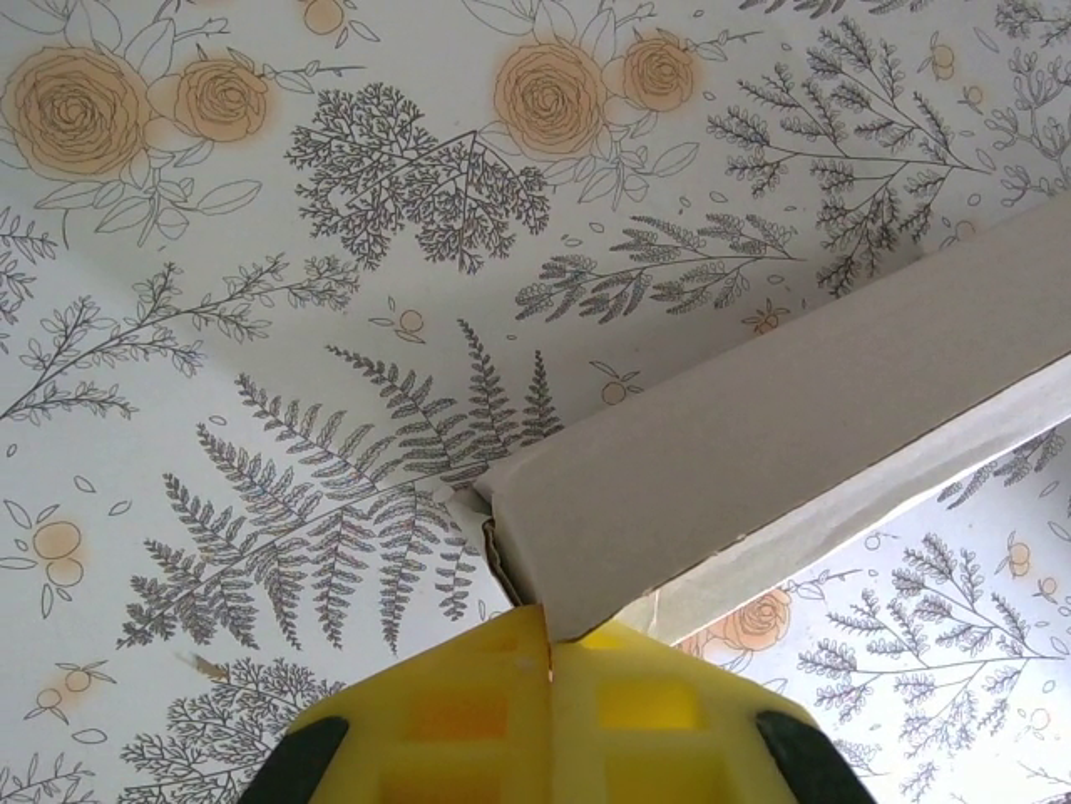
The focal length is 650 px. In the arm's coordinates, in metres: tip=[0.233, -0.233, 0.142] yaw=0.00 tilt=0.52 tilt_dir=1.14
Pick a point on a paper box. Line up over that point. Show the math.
Paper box: pixel (681, 501)
Where the gripper would land: (462, 514)
Error right in the image ~ 0.017 m
Error up in the image ~ 0.020 m
Image right, in the arm's axes = (cos(yaw), sin(yaw)) = (cos(0.00), sin(0.00)) = (1.000, 0.000)
Image up, in the arm's axes = (-sin(yaw), cos(yaw)) = (0.000, 1.000)
Move = error right * image right + error up * image up = 0.017 * (1.000, 0.000) + 0.020 * (0.000, 1.000) = (0.017, 0.020) m
Target = tip + move = (0.233, -0.233) + (0.017, 0.020) = (0.250, -0.213) m
Distance to move = sqrt(0.017**2 + 0.020**2) = 0.026 m
Lined up before the move (within 0.02 m)? 0.026 >= 0.02, so no
